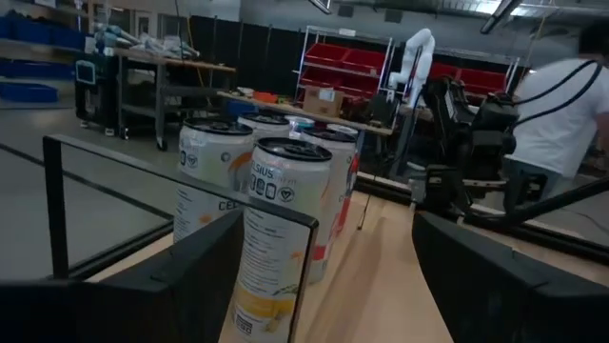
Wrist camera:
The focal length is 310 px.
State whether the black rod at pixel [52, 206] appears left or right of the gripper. The black rod at pixel [52, 206] is positioned to the gripper's left.
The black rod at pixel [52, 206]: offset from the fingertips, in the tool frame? The TCP reaches the black rod at pixel [52, 206] after a tool-frame translation of 20.8 cm to the left, 4.8 cm down and 11.7 cm forward.
